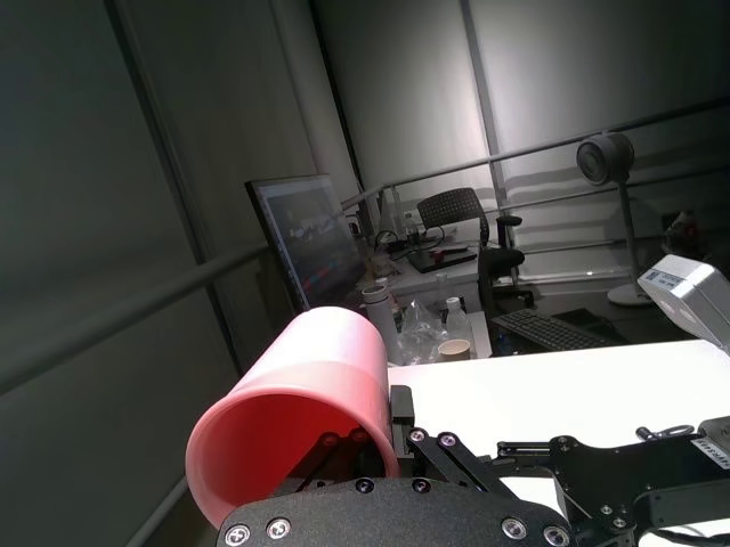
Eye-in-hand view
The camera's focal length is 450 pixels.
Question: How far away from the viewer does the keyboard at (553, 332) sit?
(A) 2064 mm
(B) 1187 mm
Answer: B

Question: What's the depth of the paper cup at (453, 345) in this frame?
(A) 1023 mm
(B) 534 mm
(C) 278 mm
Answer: A

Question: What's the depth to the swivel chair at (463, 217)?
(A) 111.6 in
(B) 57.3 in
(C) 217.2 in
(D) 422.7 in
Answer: A

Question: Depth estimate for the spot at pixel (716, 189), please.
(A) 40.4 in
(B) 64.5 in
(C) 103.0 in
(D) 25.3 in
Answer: C

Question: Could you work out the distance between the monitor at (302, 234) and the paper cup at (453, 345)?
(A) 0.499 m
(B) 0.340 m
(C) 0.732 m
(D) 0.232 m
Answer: A

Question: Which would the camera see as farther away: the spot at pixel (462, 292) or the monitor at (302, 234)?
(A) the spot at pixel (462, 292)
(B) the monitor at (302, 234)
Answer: A

